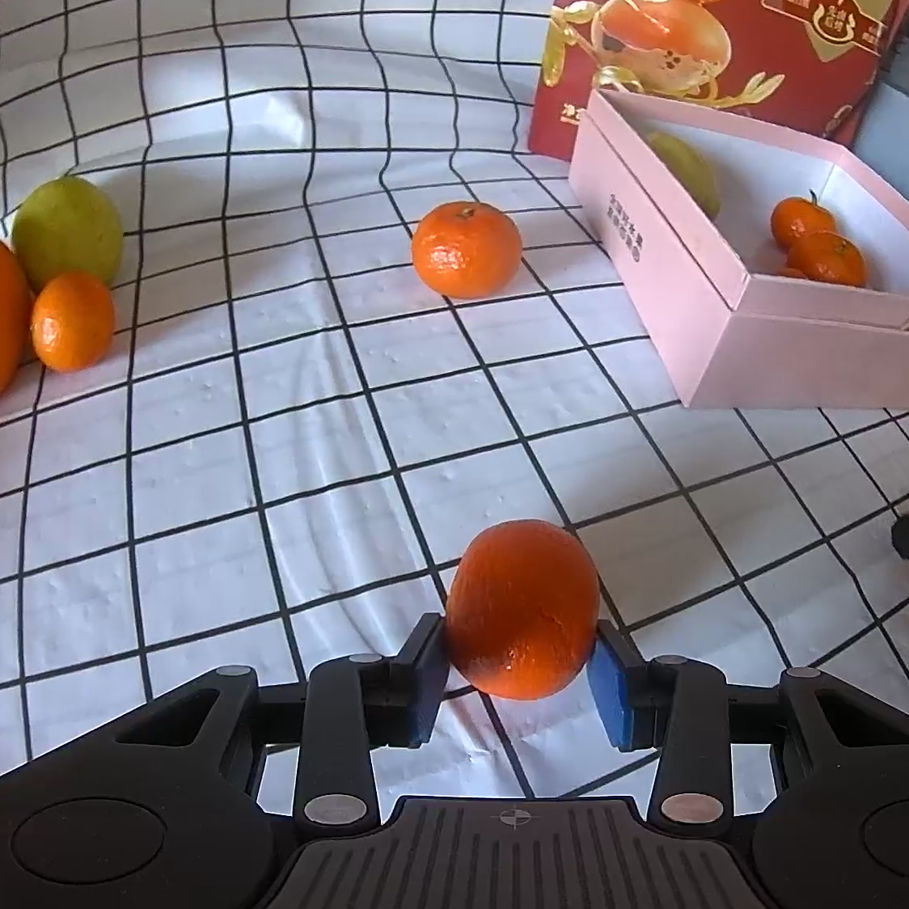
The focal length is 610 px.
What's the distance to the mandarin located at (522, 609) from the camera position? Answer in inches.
5.1 inches from the camera.
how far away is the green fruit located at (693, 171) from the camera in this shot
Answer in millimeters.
Roughly 271 millimeters from the viewpoint.
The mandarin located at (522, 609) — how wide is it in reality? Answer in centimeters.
About 3.3 centimeters across.
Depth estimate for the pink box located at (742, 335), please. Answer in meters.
0.206 meters, roughly.
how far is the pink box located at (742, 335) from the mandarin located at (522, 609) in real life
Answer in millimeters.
About 139 millimeters.
